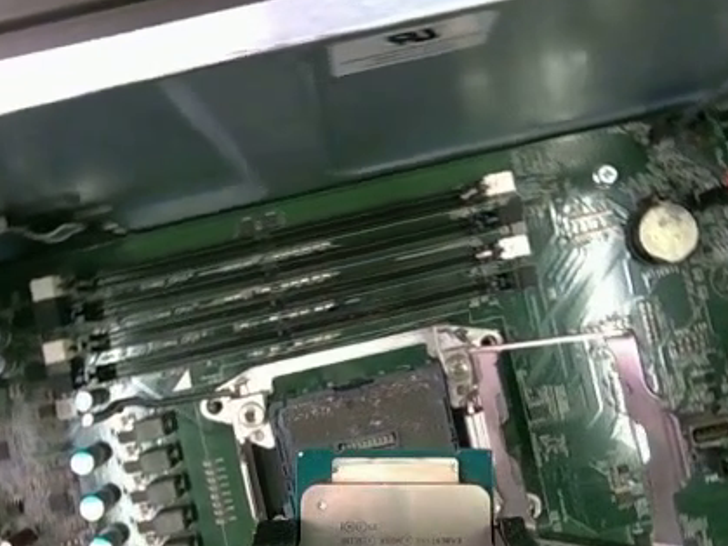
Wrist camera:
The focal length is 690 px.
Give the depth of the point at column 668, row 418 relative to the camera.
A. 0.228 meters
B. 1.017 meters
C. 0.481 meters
A. 0.228 meters
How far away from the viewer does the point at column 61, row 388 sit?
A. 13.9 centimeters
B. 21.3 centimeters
B. 21.3 centimeters
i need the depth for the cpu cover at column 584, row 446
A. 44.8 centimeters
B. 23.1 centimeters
B. 23.1 centimeters
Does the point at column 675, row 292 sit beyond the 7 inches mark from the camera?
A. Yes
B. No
A. Yes
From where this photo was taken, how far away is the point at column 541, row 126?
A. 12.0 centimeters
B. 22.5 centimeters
B. 22.5 centimeters
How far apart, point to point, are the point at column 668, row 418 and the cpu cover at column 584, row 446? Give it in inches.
1.1 inches.
